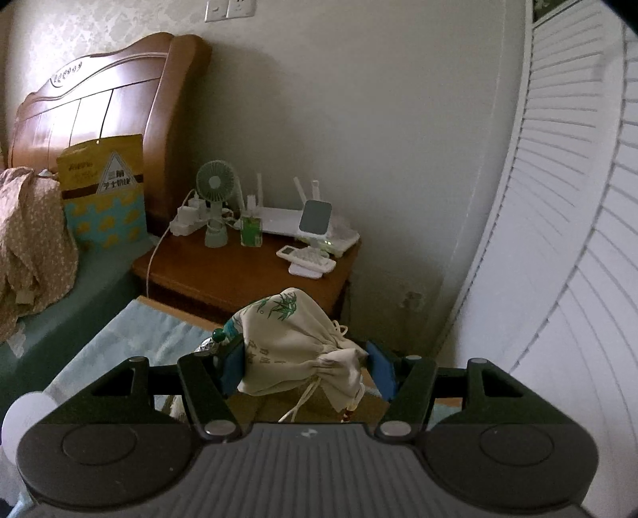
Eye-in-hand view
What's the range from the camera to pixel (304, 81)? ~68.7 cm.
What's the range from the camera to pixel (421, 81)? ~59.6 cm.
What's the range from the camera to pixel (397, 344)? ~101.7 cm.
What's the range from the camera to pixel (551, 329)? ~26.3 cm.
